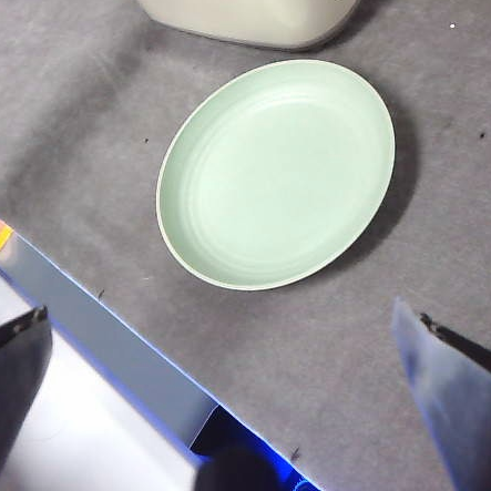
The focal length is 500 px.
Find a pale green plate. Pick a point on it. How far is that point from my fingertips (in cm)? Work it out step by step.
Where the fingertips would meet: pixel (227, 319), depth ≈ 13.4 cm
Pale green plate: pixel (277, 169), depth ≈ 39.9 cm
Ahead = object depth - fingertip depth = 39.9 - 13.4 = 26.5 cm
Right of the fingertips ≈ 4.0 cm
Down from the fingertips ≈ -6.9 cm
Total distance = √(ahead² + right² + down²) = √(26.5² + 4.0² + (-6.9)²) = 27.7 cm
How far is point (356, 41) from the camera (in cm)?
41.3
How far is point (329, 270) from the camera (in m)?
0.350
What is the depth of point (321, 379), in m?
0.325
